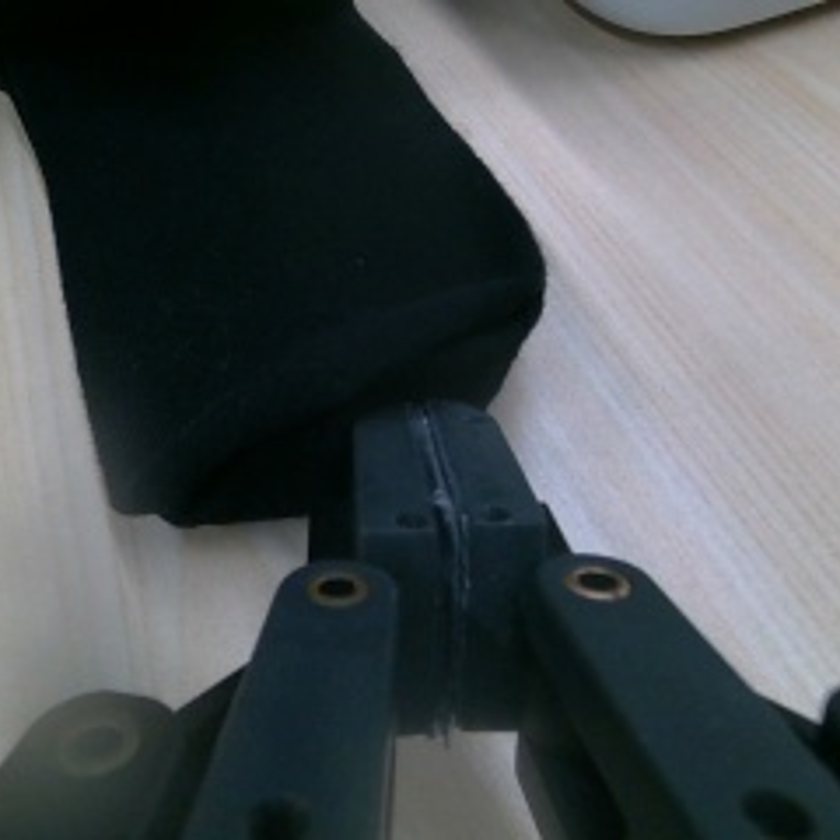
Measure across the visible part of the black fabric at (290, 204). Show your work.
True size ≈ 7.5 cm
Edges: (65, 278), (468, 147)
Apparent size = √((468 − 65)² + (278 − 147)²) = 424 px
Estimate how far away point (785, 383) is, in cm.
12.8
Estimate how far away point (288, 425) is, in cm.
9.5
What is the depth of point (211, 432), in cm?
9.2
